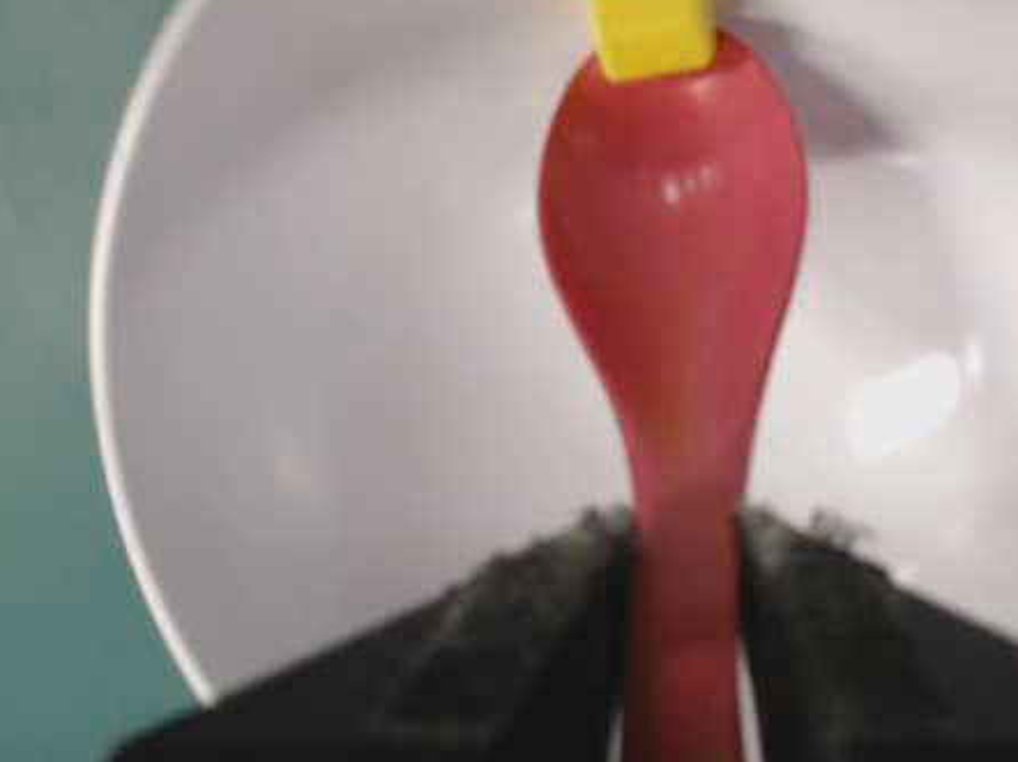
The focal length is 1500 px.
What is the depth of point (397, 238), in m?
0.21
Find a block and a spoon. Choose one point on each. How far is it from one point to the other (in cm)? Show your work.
Block: pixel (652, 12), depth ~ 18.5 cm
Spoon: pixel (694, 143), depth ~ 18.1 cm
Offset in the image plane ~ 1.8 cm
Depth offset = 18.5 - 18.1 = 0.4 cm
Total distance = sqrt(offset in the image plane**2 + depth offset**2) = sqrt(1.8**2 + 0.4**2) = 1.8 cm
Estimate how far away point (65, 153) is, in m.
0.25
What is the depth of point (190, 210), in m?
0.19
